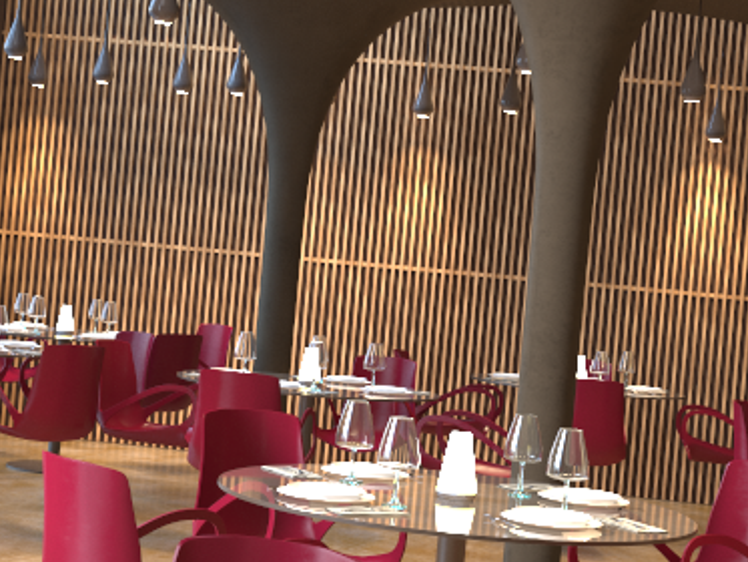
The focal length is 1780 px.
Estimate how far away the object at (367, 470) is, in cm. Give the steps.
Edge pixels: (323, 470), (397, 470)
Real span ≈ 27.6 cm
Apparent span = 397 − 323 = 74 px
Depth = focal length × real span / apparent span = 1780 × 27.6 / 74 = 663.9 cm
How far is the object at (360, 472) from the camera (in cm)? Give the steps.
Edge pixels: (324, 473), (406, 473)
Real span ≈ 31.0 cm
Apparent span = 406 − 324 = 82 px
Depth = focal length × real span / apparent span = 1780 × 31.0 / 82 = 672.9 cm
